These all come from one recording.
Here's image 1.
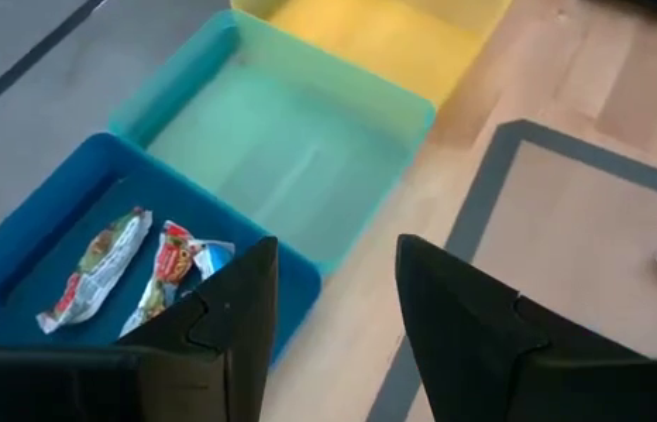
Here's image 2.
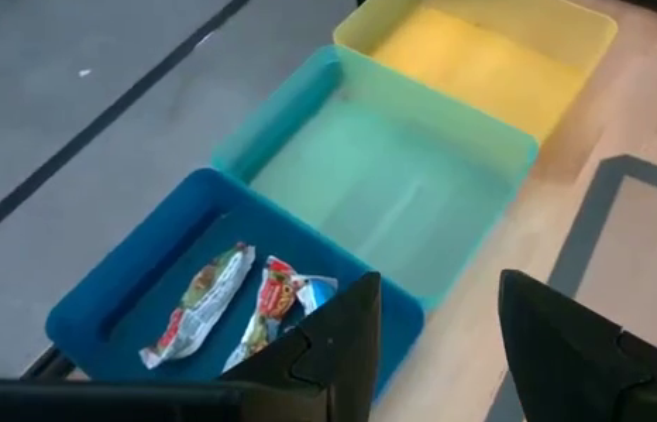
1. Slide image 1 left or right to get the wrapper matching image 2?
right
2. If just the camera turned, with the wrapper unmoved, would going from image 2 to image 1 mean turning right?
yes
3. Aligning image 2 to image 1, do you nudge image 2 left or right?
left
